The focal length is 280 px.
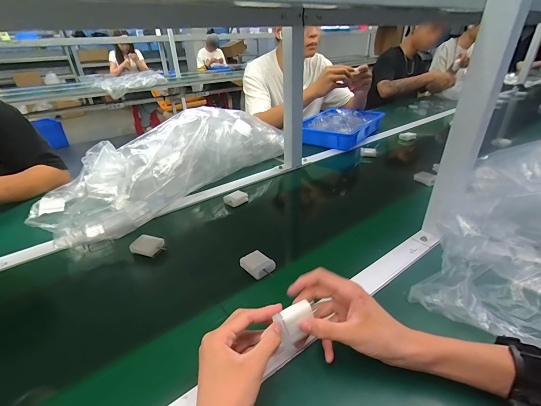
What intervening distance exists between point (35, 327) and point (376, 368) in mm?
974

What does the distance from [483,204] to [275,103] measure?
832mm

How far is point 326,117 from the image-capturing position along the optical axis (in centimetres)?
116.8

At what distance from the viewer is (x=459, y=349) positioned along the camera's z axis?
301 millimetres

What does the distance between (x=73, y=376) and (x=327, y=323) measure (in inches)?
36.48

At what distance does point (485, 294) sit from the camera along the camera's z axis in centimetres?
41.3

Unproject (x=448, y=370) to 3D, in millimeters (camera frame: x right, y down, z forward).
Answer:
(191, 179, 302)

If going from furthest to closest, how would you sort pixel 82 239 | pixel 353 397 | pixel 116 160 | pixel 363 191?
pixel 363 191
pixel 116 160
pixel 82 239
pixel 353 397

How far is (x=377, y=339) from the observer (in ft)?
1.007

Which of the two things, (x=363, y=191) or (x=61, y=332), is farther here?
(x=363, y=191)

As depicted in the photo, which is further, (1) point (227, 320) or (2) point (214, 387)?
(1) point (227, 320)

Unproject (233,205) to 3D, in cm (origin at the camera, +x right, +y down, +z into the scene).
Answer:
(-8.8, 0.6, 66.9)

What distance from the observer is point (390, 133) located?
42.30 inches

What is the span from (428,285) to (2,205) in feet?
3.050

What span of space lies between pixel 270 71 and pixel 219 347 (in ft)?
3.699

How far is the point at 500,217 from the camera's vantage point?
50.7cm

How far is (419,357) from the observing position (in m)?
0.302

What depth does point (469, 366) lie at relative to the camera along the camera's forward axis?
0.295 meters

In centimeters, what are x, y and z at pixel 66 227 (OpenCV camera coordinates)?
(-39.2, 4.8, 54.2)

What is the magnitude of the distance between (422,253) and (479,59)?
312 mm

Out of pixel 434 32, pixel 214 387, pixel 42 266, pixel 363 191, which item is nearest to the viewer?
pixel 214 387

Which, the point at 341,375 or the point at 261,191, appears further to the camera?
the point at 261,191

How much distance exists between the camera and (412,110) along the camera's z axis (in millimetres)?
1427
